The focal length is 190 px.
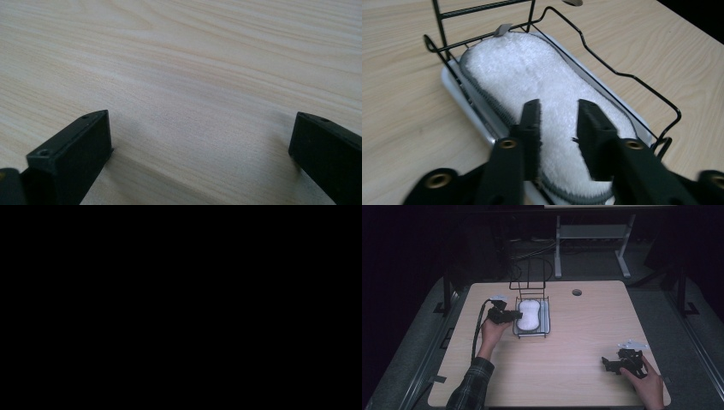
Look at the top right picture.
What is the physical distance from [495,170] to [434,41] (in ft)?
0.718

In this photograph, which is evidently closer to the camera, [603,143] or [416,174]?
[603,143]

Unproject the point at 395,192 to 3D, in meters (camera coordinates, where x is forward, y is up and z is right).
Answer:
(0.132, -0.065, -0.106)

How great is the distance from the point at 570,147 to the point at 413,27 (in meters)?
0.236

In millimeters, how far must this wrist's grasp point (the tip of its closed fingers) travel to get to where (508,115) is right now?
35

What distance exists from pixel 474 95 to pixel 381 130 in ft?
0.266

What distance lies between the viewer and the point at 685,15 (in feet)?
1.656

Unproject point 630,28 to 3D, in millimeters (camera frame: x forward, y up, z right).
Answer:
(350, 141, 166)

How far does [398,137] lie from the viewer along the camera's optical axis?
152 millimetres

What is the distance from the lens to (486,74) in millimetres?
146

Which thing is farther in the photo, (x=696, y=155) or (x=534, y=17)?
(x=534, y=17)

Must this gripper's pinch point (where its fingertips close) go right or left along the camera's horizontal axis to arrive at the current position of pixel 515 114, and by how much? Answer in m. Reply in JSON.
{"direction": "left", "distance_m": 0.027}

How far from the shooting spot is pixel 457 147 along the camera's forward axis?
159 mm

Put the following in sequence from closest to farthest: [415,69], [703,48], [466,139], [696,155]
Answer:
[466,139]
[415,69]
[696,155]
[703,48]

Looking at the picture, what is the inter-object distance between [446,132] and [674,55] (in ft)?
1.260

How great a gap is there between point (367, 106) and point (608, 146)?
198mm

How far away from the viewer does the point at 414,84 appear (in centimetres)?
18.1

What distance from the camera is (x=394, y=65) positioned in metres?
0.188

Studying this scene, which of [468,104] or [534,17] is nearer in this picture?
[468,104]

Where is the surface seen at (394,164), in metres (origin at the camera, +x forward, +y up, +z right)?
(0.141, -0.048, -0.114)

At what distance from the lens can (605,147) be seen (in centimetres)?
7.6

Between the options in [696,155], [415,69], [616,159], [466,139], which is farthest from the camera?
[696,155]

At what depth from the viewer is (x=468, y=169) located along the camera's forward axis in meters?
0.151

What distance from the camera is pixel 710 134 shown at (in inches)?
9.60

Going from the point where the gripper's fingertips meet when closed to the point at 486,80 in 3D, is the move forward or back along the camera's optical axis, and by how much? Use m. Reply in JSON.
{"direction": "forward", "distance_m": 0.030}

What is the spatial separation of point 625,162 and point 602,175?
0.072 feet

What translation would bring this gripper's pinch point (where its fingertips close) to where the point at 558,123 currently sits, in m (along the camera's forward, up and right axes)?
(0.010, -0.006, 0.001)
